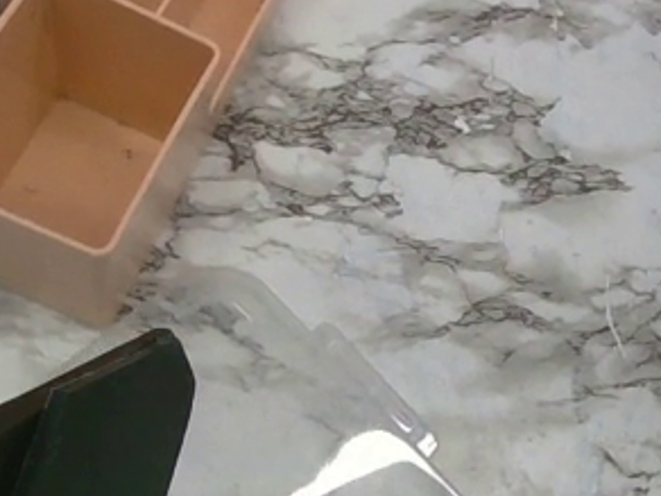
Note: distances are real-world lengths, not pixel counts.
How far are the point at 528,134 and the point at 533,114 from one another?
0.012m

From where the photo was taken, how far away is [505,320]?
0.393m

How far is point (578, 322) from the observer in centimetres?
40.0

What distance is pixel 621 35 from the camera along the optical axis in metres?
0.462

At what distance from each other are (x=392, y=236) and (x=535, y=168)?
84 millimetres

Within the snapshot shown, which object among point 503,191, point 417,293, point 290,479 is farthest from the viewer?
point 503,191

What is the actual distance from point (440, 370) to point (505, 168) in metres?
0.105

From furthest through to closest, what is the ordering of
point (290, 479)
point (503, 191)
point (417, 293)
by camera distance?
point (503, 191) → point (417, 293) → point (290, 479)

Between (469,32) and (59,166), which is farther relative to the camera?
(469,32)

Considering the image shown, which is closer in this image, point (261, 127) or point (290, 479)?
point (290, 479)

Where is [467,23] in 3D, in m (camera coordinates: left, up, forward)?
(-0.069, 0.113, 0.443)

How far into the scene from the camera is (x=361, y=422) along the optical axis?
36.4 centimetres

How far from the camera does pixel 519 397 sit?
1.253ft

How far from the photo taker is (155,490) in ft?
0.456

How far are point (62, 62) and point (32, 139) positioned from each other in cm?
3.6

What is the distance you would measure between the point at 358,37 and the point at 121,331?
6.92 inches

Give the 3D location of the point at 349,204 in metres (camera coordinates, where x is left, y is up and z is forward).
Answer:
(-0.010, 0.019, 0.395)

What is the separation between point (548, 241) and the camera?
41.1 centimetres

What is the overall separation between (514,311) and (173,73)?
17.8 cm

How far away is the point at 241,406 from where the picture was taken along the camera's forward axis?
0.357 m

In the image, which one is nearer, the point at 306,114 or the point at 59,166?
the point at 59,166

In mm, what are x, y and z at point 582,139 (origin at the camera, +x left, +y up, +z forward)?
(-127, 55, 434)

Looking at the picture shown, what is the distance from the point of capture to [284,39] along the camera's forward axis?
0.416 m
